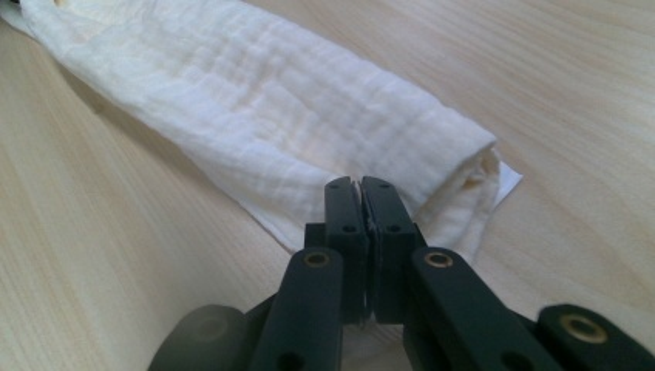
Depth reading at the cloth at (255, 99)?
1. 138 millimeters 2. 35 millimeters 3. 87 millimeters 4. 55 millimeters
1.
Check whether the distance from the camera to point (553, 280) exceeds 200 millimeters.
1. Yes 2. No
2.
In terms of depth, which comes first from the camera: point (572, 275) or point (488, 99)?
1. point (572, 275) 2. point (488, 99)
1.
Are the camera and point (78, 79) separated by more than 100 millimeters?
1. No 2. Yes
2.
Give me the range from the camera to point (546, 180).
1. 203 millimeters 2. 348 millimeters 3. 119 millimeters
3.
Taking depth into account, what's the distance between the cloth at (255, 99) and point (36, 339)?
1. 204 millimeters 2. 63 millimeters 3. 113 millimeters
3.
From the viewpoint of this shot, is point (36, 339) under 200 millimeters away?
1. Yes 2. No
1.
